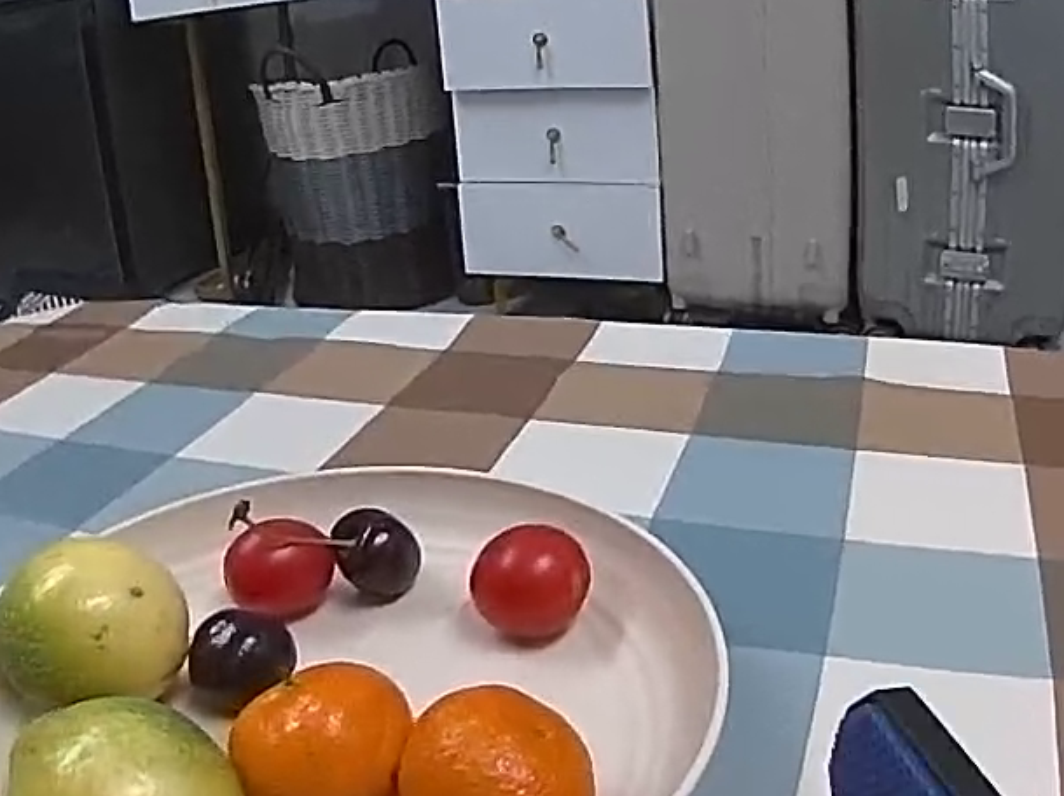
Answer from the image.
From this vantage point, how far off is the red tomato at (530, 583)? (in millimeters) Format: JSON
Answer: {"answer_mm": 278}
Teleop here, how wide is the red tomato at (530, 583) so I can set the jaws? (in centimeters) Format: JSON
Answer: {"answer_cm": 3.2}
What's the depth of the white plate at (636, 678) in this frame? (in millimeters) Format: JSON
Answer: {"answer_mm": 265}
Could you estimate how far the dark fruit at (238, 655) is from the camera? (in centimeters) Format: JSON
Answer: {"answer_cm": 26.4}
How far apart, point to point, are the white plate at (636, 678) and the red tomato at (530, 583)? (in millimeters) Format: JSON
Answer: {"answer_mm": 38}
